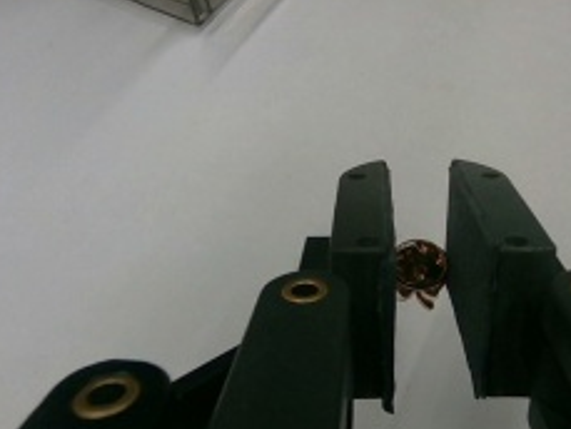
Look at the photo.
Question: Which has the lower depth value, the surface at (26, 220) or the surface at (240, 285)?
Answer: the surface at (240, 285)

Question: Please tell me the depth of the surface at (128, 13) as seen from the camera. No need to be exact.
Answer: 8 inches

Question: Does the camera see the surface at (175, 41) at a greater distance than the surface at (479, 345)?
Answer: yes

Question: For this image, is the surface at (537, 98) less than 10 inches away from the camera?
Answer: yes

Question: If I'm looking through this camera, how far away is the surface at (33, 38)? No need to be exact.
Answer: 8 inches

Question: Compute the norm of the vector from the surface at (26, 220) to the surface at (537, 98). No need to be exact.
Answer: 6 inches

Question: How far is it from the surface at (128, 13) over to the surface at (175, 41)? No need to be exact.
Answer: 1 inch

